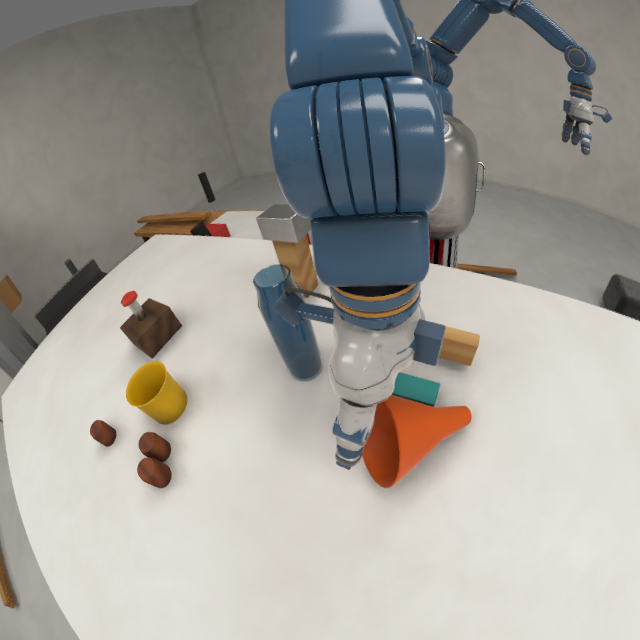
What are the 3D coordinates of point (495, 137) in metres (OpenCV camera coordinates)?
(2.236, -2.325, 2.539)

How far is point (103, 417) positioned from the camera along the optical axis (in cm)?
41.6

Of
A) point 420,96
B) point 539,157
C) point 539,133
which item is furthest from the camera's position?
point 539,157

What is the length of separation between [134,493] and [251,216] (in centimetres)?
176.2

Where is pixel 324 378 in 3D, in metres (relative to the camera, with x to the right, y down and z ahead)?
(0.007, 0.086, 0.407)

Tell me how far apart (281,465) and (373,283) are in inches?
11.18

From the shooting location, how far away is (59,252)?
99.70 inches

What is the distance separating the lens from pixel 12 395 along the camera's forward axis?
1.692 feet

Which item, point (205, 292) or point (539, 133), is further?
point (539, 133)

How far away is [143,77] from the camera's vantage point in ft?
8.325

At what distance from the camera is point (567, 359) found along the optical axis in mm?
326

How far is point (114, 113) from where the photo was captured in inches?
97.42

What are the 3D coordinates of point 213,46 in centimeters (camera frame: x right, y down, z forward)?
(-188.0, -482.7, 298.6)

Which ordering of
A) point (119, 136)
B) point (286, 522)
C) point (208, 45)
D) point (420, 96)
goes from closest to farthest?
point (420, 96)
point (286, 522)
point (119, 136)
point (208, 45)

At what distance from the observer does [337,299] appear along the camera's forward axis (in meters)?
0.166

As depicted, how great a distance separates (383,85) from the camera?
0.274 feet

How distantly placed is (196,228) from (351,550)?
116.1 centimetres

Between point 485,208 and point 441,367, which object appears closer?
point 441,367

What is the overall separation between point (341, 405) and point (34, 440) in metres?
0.782

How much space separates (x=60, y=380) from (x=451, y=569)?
91.4cm

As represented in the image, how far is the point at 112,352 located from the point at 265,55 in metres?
4.873

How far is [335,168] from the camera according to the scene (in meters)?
0.097

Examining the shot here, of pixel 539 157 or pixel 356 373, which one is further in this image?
pixel 539 157
